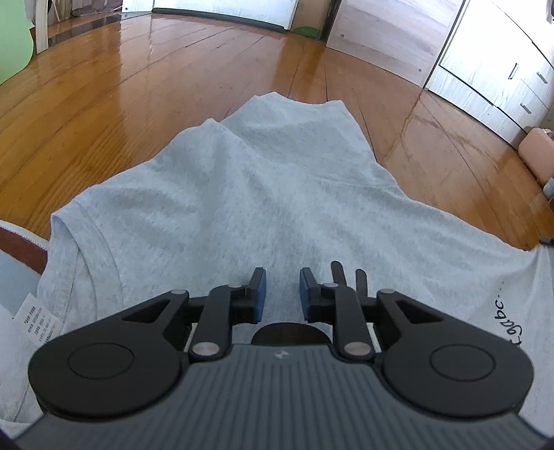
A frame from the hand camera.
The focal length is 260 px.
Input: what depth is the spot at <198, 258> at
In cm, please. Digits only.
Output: 15.8
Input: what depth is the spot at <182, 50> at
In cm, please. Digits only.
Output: 45.2
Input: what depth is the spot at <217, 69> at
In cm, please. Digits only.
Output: 39.8
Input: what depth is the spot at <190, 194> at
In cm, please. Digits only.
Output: 18.5
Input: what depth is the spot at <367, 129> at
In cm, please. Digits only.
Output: 36.9
